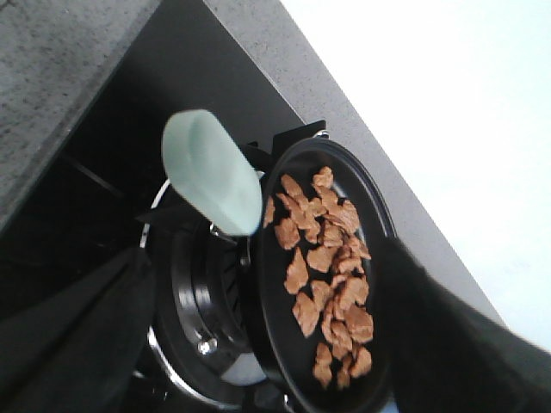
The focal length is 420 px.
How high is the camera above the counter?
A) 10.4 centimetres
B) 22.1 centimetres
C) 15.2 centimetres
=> B
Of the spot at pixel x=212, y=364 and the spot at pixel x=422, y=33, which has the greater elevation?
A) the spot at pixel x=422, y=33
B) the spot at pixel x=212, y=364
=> A
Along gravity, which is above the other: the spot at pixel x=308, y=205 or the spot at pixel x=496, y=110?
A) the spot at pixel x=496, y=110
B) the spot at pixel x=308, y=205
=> A
